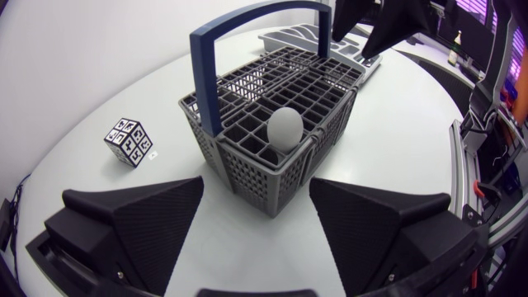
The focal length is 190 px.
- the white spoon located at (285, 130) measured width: 2.7 centimetres
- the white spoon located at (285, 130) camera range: 13.3 centimetres
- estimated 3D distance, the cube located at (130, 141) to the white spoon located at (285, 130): 26.9 centimetres
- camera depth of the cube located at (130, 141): 26.5 centimetres
